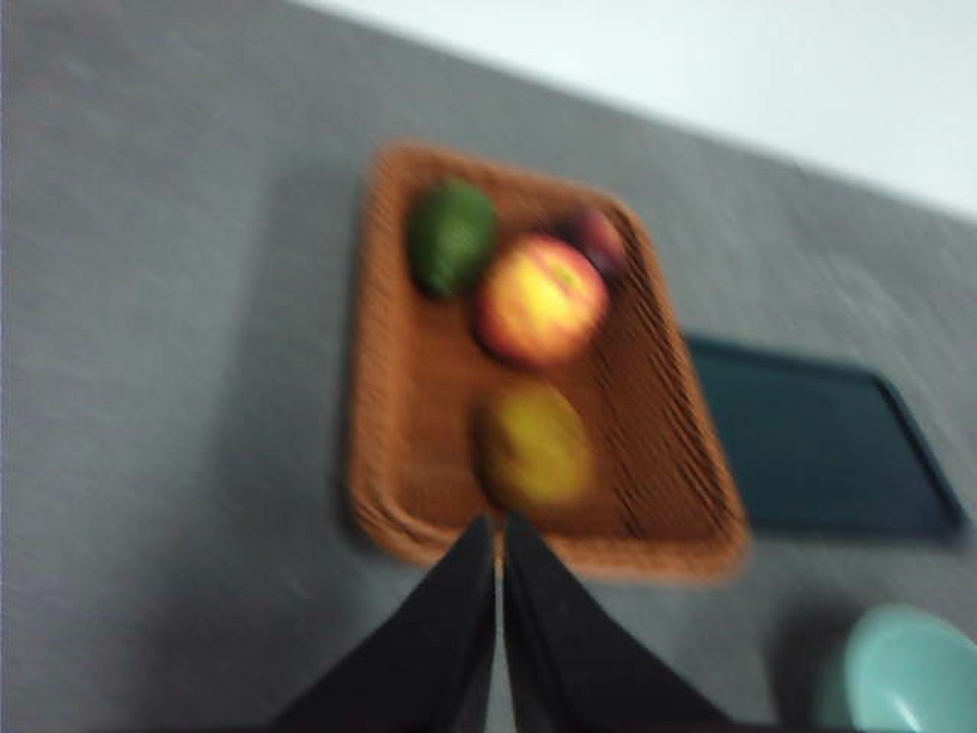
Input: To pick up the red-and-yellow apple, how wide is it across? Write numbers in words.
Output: Seven centimetres
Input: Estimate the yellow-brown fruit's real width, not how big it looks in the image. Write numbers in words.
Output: Six centimetres
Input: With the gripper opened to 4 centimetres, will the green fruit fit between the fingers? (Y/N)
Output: N
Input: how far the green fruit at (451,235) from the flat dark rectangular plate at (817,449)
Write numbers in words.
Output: Thirty centimetres
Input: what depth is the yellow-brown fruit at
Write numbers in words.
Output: Thirty-four centimetres
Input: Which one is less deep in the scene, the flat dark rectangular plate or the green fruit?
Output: The green fruit
